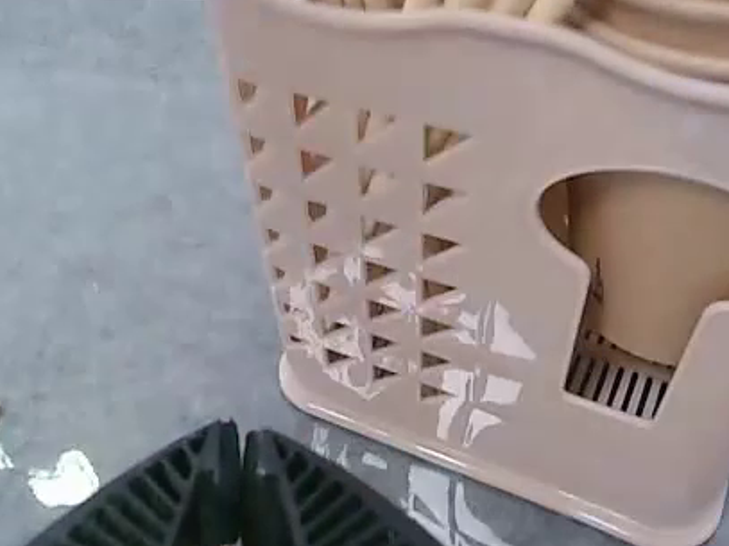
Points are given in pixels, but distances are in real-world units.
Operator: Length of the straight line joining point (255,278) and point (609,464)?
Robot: 0.155 m
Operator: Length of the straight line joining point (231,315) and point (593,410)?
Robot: 0.148 m
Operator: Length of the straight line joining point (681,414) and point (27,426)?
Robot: 0.210 m
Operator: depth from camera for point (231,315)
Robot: 0.308 m
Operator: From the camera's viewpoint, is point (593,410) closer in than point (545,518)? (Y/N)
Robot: Y
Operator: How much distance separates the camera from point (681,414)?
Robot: 0.197 m
